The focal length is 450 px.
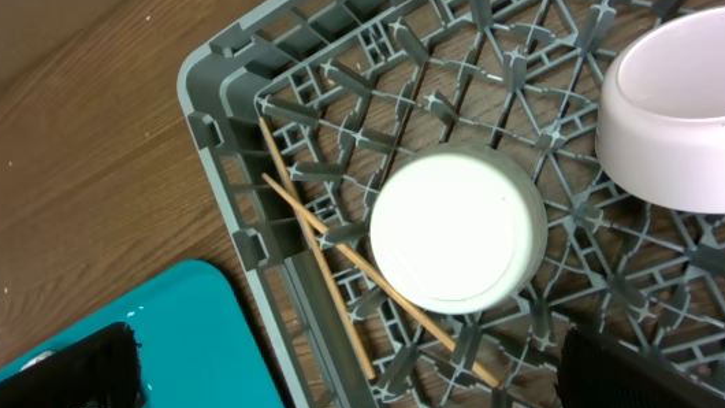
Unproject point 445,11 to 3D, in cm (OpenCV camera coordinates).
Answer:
(6.5, -15.1, 34.5)

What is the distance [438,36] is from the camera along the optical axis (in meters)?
0.35

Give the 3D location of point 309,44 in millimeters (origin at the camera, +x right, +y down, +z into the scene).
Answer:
(-44, -134, 366)

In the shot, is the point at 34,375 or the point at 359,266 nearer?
the point at 34,375

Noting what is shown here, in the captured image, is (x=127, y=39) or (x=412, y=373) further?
(x=127, y=39)

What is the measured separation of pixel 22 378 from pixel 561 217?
0.32 metres

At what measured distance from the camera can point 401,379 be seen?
1.131 feet

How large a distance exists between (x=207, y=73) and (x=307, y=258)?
16.8cm

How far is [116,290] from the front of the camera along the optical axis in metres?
0.49

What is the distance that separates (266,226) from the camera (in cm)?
34.4

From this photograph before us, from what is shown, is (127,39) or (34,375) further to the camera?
(127,39)

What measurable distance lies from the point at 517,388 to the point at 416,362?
8.0 centimetres

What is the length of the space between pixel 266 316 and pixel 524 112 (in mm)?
241

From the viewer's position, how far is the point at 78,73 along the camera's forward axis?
0.50 m

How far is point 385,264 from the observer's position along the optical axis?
0.904ft

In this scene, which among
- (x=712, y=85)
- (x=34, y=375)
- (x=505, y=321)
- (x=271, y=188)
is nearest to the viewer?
(x=34, y=375)

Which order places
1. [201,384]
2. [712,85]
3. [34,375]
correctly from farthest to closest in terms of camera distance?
[201,384] → [712,85] → [34,375]

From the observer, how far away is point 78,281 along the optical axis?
50.7 cm

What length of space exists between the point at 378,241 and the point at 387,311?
0.12 m

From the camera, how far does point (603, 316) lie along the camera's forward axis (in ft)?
1.05

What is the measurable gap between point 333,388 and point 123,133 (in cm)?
35.5

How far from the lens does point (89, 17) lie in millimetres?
479

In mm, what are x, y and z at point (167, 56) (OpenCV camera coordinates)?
(-206, -156, 455)
